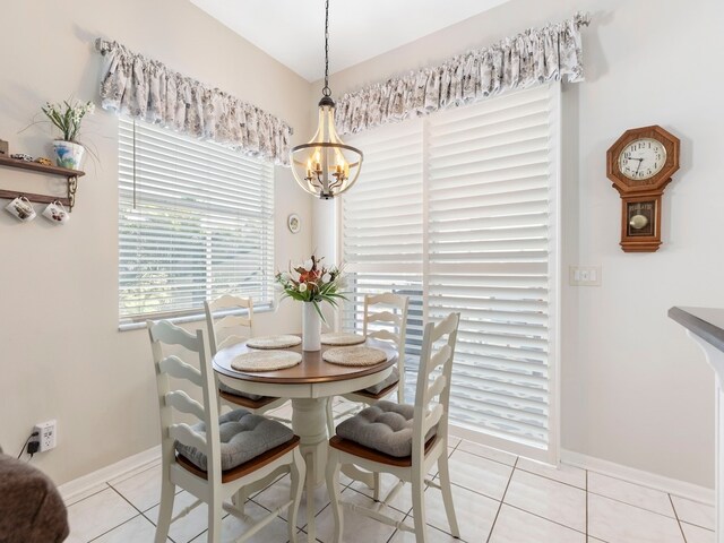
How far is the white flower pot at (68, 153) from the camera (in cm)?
175.0
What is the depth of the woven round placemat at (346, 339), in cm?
205.7
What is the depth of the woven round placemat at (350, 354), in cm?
168.6
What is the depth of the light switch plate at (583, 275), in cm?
213.1
